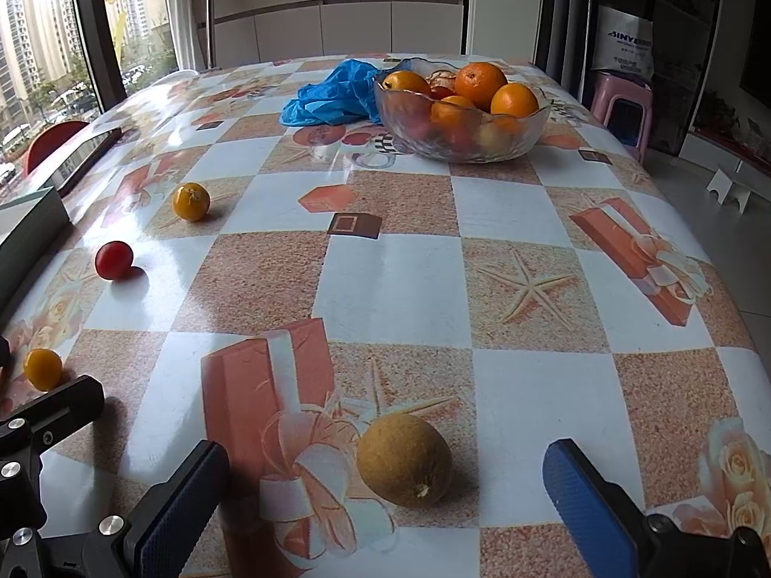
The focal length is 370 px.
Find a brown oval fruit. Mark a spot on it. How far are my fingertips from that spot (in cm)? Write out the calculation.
Where the fingertips would meet: pixel (388, 441), depth ≈ 12.9 cm
Brown oval fruit: pixel (401, 454), depth ≈ 9.2 cm
Ahead = object depth − fingertip depth = 9.2 − 12.9 = -3.7 cm
Right of the fingertips ≈ 0.3 cm
Down from the fingertips ≈ -0.7 cm
Straight-line distance = √(ahead² + right² + down²) = √((-3.7)² + 0.3² + (-0.7)²) = 3.8 cm
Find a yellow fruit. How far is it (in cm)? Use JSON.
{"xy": [189, 199], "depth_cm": 18.0}
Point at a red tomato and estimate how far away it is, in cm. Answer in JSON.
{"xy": [115, 257], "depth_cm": 15.9}
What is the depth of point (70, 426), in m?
0.098
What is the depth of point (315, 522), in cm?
10.3
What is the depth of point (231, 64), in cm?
121.3
